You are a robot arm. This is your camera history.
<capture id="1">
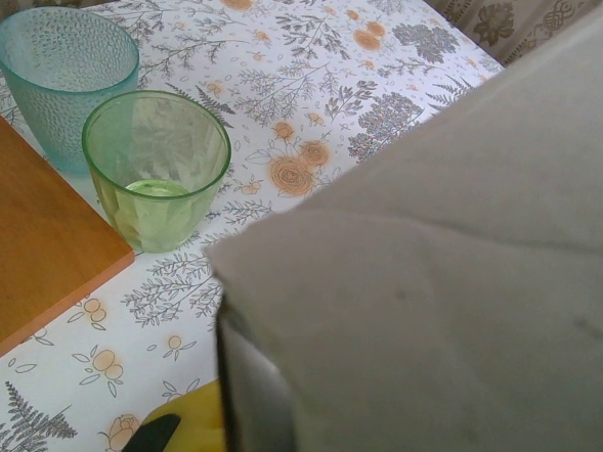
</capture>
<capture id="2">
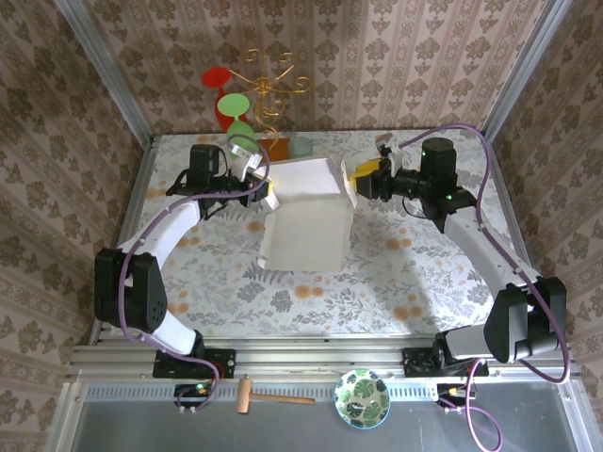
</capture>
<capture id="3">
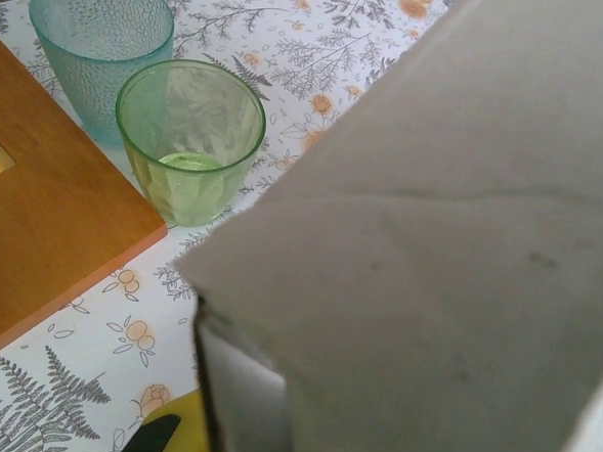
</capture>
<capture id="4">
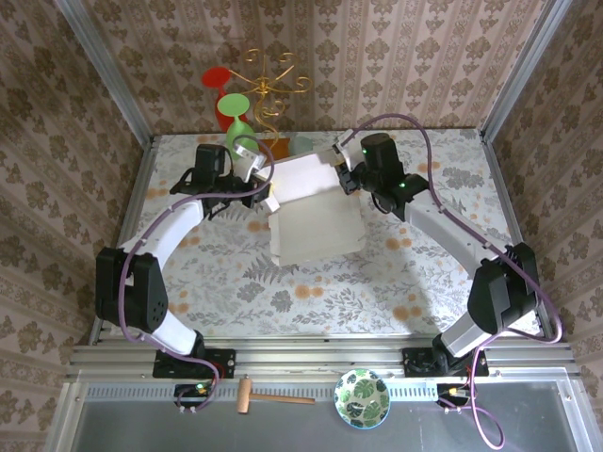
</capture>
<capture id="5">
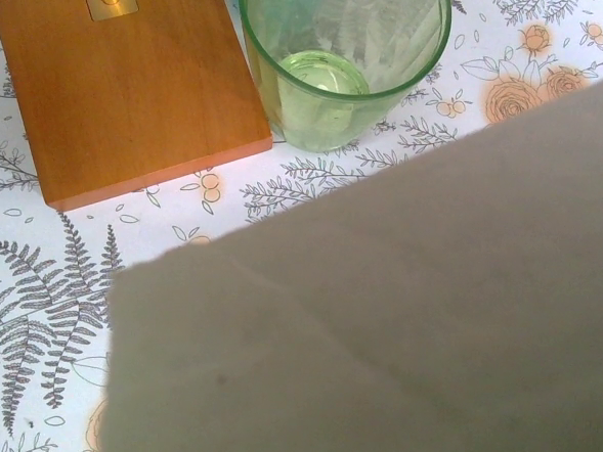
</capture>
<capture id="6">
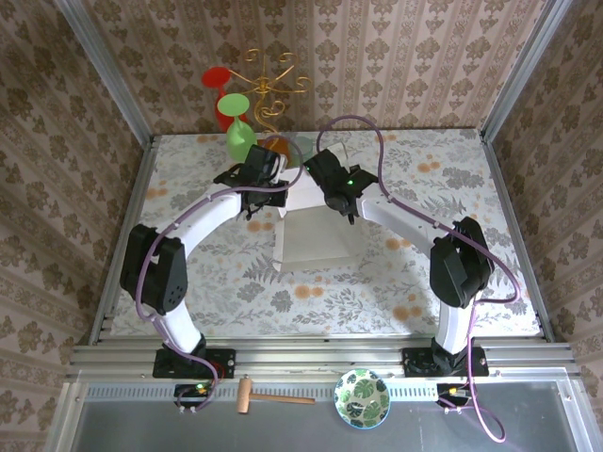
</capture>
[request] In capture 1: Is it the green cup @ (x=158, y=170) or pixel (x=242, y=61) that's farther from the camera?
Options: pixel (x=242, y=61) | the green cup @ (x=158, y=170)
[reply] pixel (x=242, y=61)
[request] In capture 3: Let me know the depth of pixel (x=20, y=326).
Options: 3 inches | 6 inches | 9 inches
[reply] 9 inches
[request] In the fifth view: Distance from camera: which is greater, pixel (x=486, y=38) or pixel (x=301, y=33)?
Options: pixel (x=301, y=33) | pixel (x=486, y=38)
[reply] pixel (x=486, y=38)
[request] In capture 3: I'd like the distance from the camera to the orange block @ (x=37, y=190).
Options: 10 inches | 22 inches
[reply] 10 inches
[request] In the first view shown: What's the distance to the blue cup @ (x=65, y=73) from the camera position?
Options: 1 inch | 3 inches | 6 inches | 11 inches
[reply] 11 inches
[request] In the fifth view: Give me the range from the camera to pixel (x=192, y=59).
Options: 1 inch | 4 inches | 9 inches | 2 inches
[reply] 9 inches
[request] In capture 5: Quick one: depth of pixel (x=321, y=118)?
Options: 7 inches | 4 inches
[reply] 7 inches
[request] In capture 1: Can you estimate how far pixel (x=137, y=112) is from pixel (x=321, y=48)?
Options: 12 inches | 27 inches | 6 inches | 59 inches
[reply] 12 inches
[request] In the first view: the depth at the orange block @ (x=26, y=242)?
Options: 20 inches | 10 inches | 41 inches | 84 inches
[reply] 10 inches
